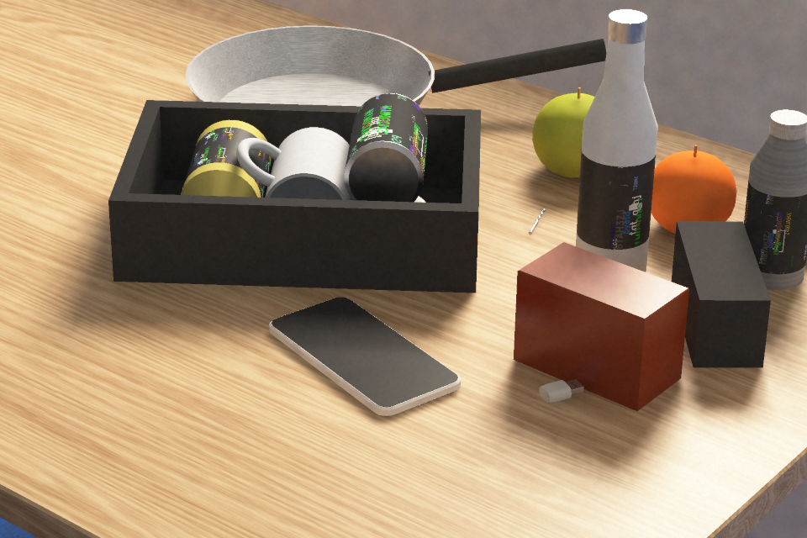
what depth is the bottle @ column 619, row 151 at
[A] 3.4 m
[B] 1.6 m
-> B
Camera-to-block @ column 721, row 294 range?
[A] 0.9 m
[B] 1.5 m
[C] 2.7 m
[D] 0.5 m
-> B
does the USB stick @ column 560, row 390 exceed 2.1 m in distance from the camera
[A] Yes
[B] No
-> B
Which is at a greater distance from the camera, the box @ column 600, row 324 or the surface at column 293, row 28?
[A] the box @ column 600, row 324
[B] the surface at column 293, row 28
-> B
